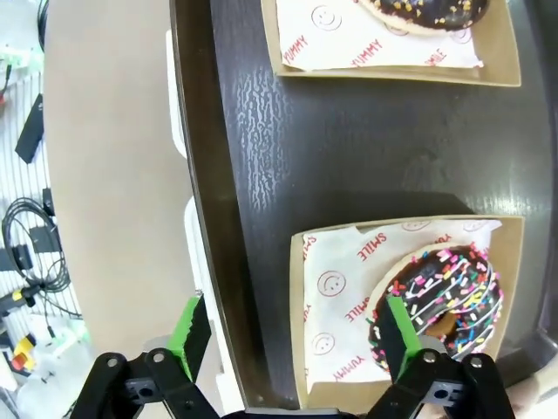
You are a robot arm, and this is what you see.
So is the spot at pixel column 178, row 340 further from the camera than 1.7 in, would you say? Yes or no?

Yes.

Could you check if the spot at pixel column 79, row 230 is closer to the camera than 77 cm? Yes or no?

Yes.

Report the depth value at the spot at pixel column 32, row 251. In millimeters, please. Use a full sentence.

Along the camera's viewing axis, the spot at pixel column 32, row 251 is 590 mm out.

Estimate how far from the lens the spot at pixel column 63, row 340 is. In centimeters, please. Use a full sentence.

Looking through the camera, the spot at pixel column 63, row 340 is about 58.9 cm away.

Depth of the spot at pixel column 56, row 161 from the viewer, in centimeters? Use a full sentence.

Looking through the camera, the spot at pixel column 56, row 161 is about 40.1 cm away.

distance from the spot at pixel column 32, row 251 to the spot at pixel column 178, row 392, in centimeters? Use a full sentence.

The vector from the spot at pixel column 32, row 251 to the spot at pixel column 178, row 392 has a length of 76.4 cm.

